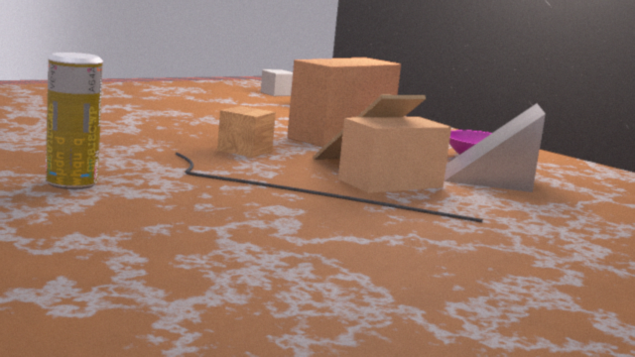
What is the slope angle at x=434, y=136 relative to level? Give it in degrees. approximately 90°
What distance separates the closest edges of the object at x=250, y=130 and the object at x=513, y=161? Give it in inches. approximately 9.0 inches
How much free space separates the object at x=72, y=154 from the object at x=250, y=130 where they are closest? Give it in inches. approximately 9.2 inches
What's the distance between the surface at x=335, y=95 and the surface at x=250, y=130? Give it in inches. approximately 6.5 inches
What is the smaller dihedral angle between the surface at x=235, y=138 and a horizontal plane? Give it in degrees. approximately 90°
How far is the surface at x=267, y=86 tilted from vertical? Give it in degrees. approximately 0°
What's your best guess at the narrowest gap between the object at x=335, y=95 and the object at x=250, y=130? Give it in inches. approximately 3.5 inches
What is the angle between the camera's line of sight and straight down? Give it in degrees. approximately 76°
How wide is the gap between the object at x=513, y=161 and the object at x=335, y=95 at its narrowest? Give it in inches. approximately 6.2 inches
